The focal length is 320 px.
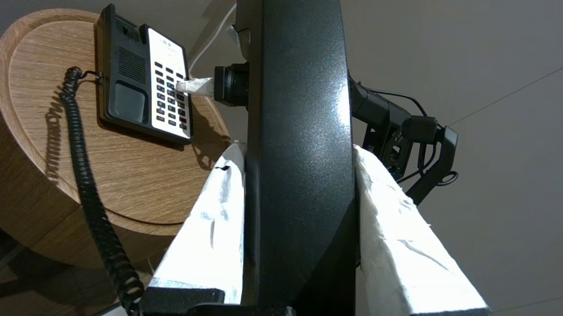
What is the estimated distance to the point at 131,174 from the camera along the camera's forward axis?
0.453 m

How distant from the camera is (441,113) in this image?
32.84 inches

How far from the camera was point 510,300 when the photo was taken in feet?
2.681

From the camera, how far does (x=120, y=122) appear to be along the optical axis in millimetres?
452

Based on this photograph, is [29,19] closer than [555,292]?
Yes

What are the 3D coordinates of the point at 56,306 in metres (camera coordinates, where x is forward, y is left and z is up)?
(0.799, 0.591, -0.391)

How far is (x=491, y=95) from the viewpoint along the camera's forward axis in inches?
30.72

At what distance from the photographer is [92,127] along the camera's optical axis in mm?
441

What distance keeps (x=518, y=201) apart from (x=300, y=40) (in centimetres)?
88.4

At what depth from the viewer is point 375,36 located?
87.5 cm

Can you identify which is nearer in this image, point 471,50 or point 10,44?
point 10,44

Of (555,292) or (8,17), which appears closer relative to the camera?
(8,17)

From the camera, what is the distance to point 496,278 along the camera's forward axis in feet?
2.705

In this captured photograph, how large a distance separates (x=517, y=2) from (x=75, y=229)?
3.133 ft

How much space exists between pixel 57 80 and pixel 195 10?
1.372 feet

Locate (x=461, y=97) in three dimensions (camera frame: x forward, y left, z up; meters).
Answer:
(0.807, -0.441, 0.149)

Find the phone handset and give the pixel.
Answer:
(298, 136)

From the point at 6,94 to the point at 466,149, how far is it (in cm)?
91.0
